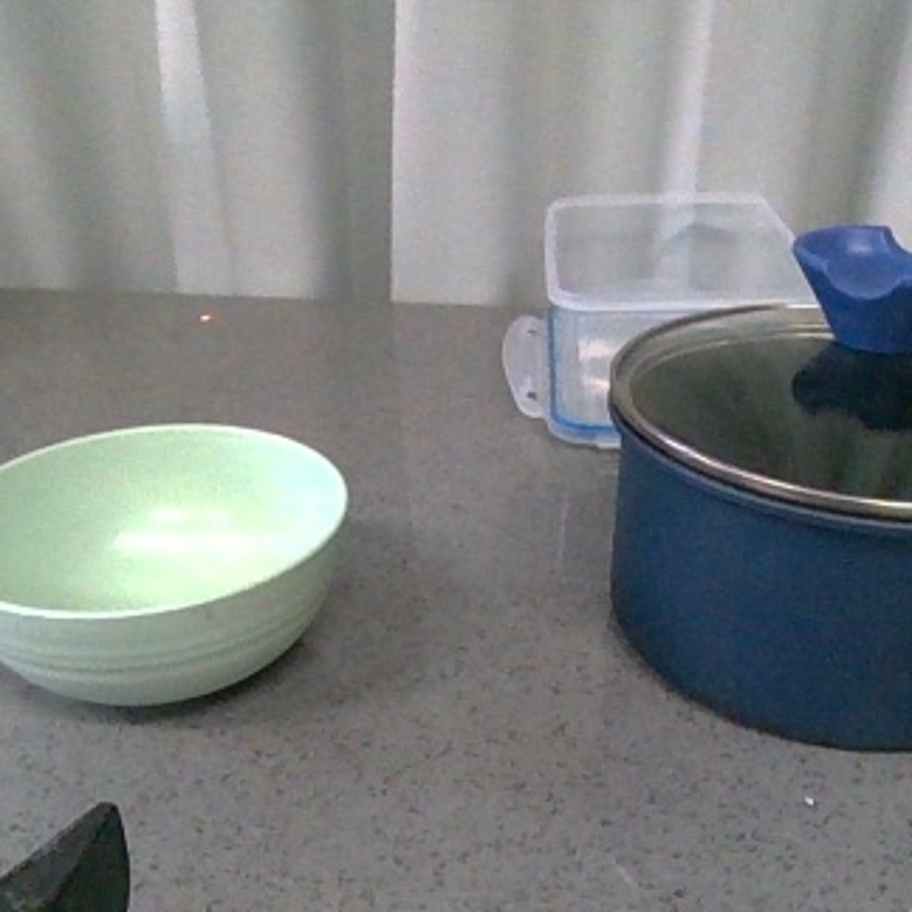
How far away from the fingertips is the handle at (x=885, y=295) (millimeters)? 270 millimeters.
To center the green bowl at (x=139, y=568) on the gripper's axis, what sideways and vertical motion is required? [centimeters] Left 13.4 centimeters and down 13.5 centimeters.
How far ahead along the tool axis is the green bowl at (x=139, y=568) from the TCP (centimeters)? 28.9 centimeters.
